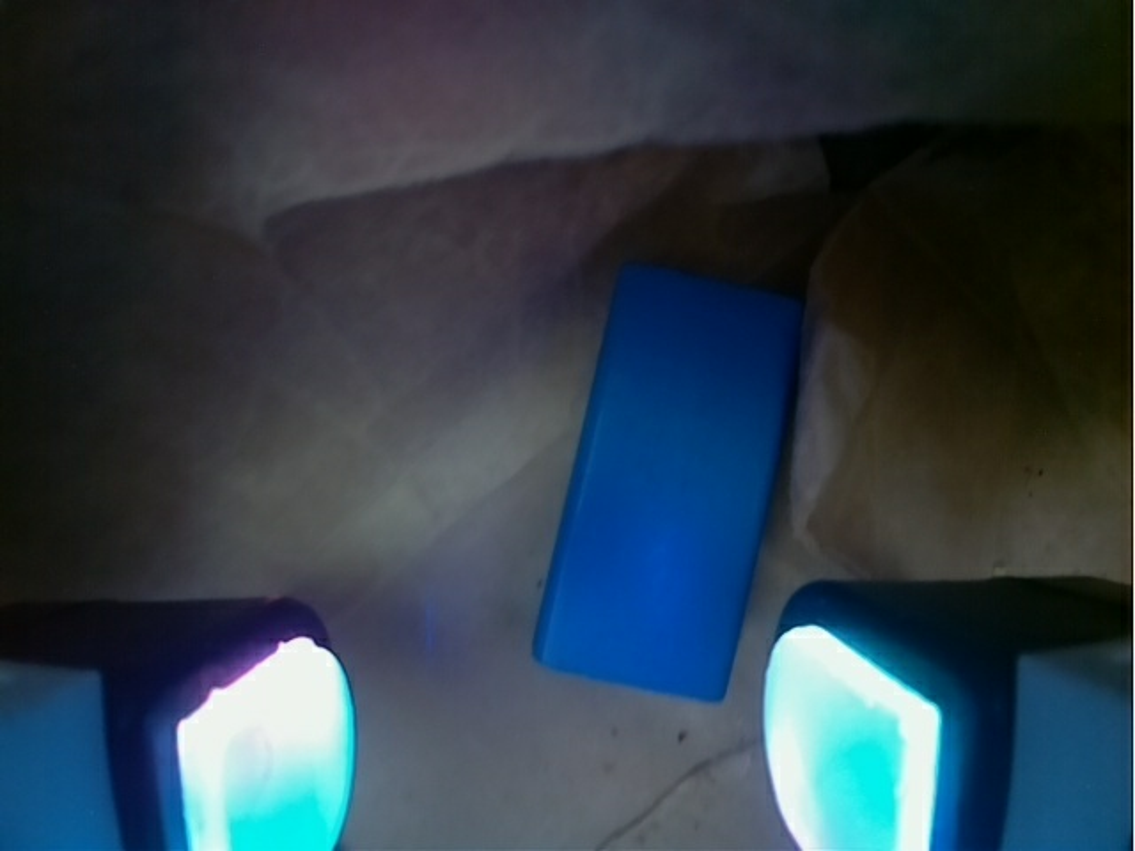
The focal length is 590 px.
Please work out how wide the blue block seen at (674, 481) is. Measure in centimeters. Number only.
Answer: 3.0
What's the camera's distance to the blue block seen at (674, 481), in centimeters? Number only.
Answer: 8.9
